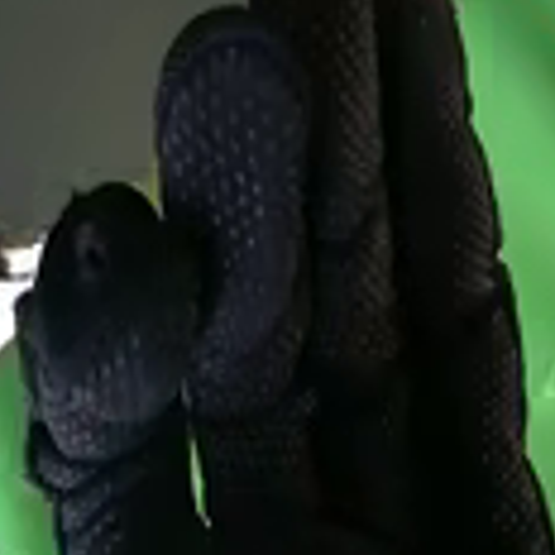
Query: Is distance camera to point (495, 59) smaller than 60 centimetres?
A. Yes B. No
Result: B
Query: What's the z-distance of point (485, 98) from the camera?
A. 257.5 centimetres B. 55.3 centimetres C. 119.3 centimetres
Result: C
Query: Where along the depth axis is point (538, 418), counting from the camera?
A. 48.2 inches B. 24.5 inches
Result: A
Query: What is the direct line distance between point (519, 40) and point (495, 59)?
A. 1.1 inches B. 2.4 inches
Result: B
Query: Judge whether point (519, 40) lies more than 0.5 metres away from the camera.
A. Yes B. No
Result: A
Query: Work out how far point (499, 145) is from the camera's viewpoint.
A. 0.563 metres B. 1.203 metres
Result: B
